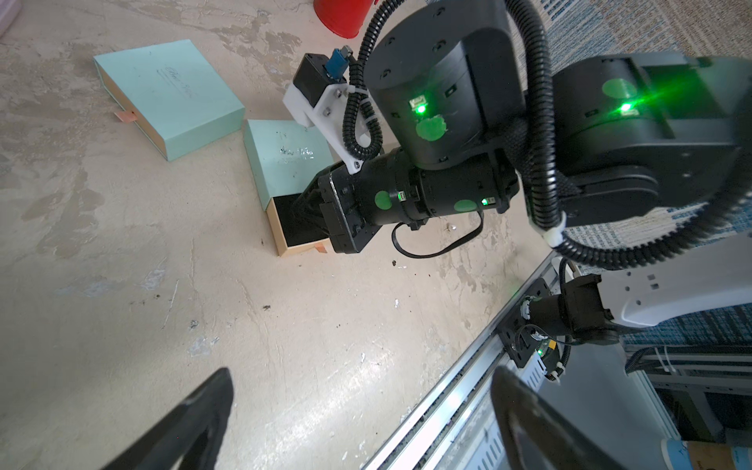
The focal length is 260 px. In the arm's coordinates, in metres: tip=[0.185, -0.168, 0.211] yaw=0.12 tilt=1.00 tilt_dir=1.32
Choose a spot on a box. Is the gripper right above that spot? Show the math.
Box: pixel (160, 80)
Going straight down, the gripper lands at: (263, 365)
Gap right in the picture ≈ -0.133 m
Gap up in the picture ≈ 0.222 m
Picture right, in the arm's axes = (cos(yaw), sin(yaw)) = (cos(0.12), sin(0.12)) = (0.993, 0.120)
Picture up, in the arm's axes = (-sin(yaw), cos(yaw)) = (-0.120, 0.993)
Move = gap right × picture right + gap up × picture up = -0.133 × (0.993, 0.120) + 0.222 × (-0.120, 0.993) = (-0.159, 0.204) m
Goal = tip + move = (0.185, -0.168) + (-0.159, 0.204) = (0.026, 0.036) m
Distance to move = √((-0.159)² + 0.204²) = 0.259 m
Lined up (within 0.02 m)? 0.259 ≥ 0.02, so no
